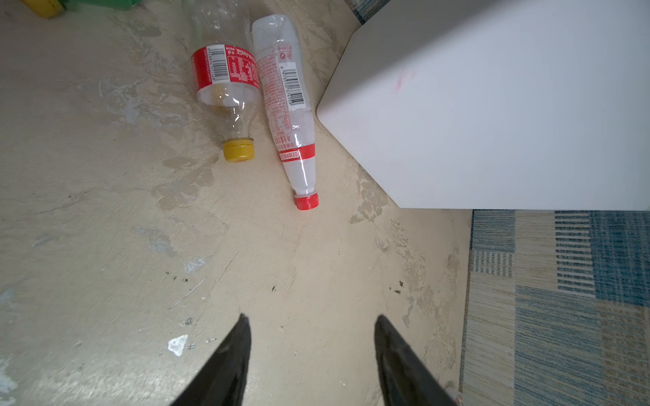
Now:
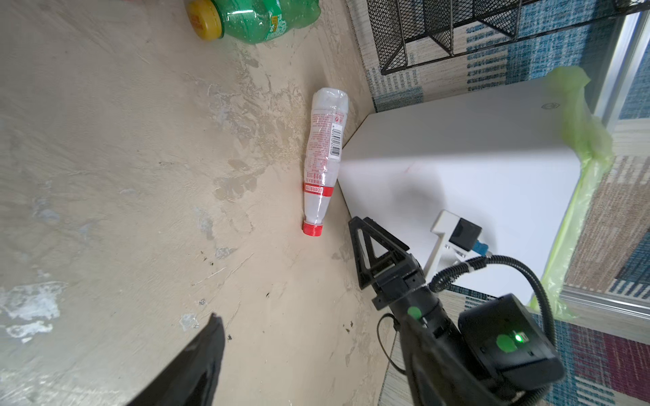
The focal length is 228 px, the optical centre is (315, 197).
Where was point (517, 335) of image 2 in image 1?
moved
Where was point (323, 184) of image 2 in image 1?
[298, 145]
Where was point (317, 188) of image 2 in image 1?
[292, 153]
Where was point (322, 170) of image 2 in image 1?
[290, 128]
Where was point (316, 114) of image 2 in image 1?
[258, 62]
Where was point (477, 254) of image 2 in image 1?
moved
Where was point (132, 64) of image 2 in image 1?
out of view
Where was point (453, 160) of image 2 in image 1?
[460, 35]
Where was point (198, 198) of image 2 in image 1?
[138, 218]
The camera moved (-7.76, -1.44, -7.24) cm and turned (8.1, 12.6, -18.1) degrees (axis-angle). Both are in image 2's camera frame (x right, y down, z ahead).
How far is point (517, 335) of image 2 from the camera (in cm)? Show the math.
In image 1: it moved, so can't triangulate
Depth by eye ≈ 21.3 cm
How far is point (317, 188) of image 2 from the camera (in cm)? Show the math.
In image 1: (292, 153)
Lens distortion: small
Corrected for the turn = (292, 153) rotated by (-8.1, -12.6, 18.1) degrees = (251, 171)
Parallax in x = 251 − 317 = -66 px
Pixels from centre = 251 − 315 = -64 px
Depth = (focal length × move right − pixels from centre × move ahead) ÷ parallax = (228 × (-7.76) − (-64) × (-7.24)) ÷ (-66) = (-1769.28 − 463.36) ÷ (-66) = -2232.64 ÷ (-66) = 33.8 cm
